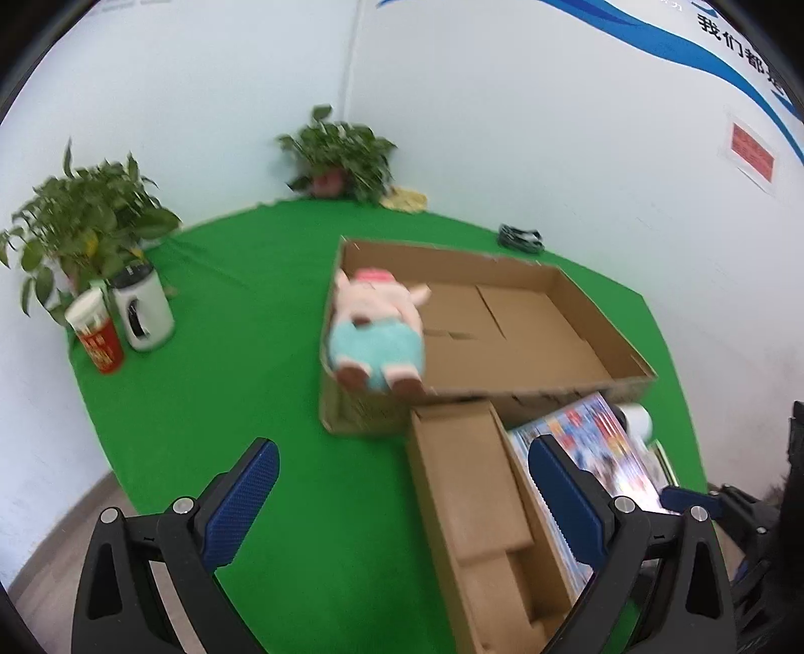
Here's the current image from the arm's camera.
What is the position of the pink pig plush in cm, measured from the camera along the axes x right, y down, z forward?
(-2.5, -1.1, 29.9)
